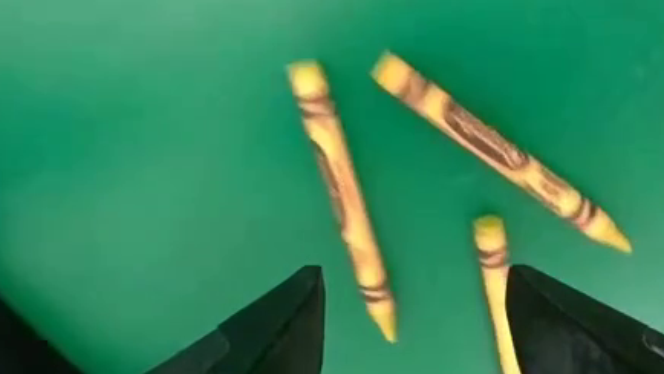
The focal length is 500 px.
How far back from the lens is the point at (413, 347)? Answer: Approximately 16.1 centimeters
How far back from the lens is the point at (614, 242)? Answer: Approximately 14.5 centimeters
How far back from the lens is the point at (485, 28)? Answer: Approximately 12.5 centimeters
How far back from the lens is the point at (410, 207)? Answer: Approximately 14.4 centimeters
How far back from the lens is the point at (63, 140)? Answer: Approximately 13.6 centimeters
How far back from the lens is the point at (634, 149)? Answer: Approximately 13.5 centimeters
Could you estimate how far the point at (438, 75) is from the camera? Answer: Approximately 13.0 centimeters
